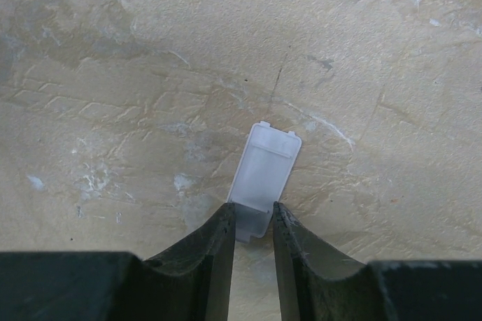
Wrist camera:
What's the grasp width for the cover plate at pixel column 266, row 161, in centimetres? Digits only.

2.5

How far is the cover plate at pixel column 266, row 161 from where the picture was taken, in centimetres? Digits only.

14.6

